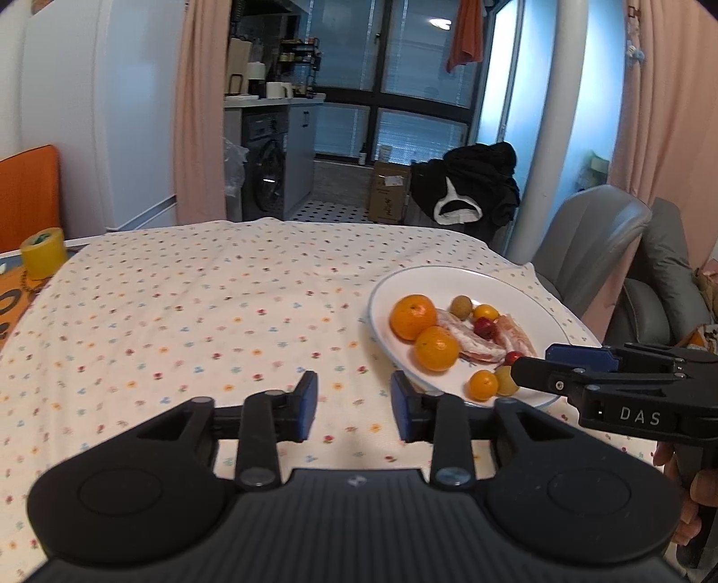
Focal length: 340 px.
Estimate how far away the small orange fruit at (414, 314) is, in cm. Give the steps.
Physical size: about 4.4 cm
Edges: (393, 331), (431, 301)
Apparent size = sqrt((431 - 393)^2 + (331 - 301)^2) = 48 px
Depth = focal length * physical size / apparent size = 340 * 4.4 / 48 = 31.2 cm
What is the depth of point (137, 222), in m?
0.885
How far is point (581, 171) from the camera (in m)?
1.041
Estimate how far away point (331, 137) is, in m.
2.625
